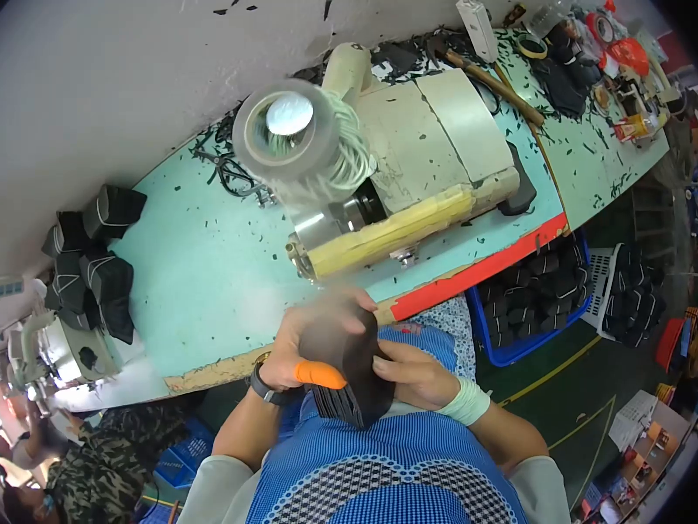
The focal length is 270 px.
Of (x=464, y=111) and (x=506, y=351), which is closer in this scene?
(x=464, y=111)

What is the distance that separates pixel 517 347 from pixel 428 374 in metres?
1.100

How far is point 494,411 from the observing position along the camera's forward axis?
10.36 inches

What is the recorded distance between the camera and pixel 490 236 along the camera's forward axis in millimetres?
485

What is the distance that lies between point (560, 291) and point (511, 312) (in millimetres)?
256

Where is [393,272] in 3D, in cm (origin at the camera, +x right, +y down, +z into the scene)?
(8.3, 1.9, 49.9)

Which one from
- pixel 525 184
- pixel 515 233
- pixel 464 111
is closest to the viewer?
pixel 464 111

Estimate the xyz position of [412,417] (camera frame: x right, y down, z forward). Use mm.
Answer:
(76, 178, 267)

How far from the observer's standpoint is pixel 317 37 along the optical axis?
36.2 centimetres

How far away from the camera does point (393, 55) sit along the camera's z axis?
442mm

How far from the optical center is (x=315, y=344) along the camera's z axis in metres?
0.225

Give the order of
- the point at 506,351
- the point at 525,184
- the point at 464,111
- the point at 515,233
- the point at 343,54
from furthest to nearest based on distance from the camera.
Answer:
the point at 506,351 → the point at 515,233 → the point at 525,184 → the point at 464,111 → the point at 343,54

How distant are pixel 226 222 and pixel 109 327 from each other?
45.0 centimetres

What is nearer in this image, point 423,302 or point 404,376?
point 404,376

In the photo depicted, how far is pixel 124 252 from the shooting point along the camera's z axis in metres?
0.520

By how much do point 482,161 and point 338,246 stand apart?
23.9 centimetres

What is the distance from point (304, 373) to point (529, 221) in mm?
537

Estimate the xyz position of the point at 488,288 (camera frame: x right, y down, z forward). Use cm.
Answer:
(58.5, 10.8, 100.9)

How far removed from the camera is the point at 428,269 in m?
0.496

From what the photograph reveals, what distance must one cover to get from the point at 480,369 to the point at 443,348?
1.088 m

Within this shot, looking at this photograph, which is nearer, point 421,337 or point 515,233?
point 421,337

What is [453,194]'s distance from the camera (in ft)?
1.114

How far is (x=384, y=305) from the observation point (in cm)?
50.2
